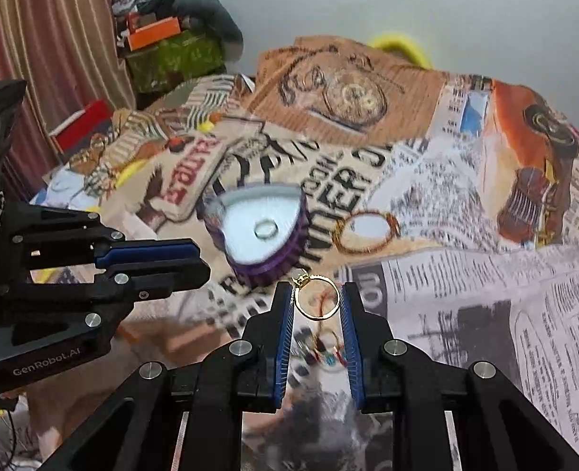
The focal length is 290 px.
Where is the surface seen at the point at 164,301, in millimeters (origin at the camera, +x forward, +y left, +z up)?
(249, 115, -61)

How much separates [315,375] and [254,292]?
103mm

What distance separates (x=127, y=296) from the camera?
11.6cm

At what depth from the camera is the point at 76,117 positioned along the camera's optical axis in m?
0.90

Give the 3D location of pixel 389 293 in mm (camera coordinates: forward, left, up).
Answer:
(197, -70, -42)

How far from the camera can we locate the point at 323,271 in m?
0.24

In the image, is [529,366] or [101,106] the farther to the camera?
[101,106]

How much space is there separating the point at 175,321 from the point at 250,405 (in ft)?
0.62

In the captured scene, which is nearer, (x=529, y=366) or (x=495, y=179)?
(x=529, y=366)

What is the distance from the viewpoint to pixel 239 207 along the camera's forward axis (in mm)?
296

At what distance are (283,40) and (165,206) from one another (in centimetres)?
143.0

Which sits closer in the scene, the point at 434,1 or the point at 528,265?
the point at 528,265

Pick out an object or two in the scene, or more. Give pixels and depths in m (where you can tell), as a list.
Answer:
- striped curtain [32,15]
- gold ring [318,296]
- purple heart-shaped box [260,233]: 0.266 m

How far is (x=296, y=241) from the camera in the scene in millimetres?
259

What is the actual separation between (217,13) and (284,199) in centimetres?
151.6

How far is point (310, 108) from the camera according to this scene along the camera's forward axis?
1.664 feet

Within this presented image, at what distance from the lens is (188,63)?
1346mm

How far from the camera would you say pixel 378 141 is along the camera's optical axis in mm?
487
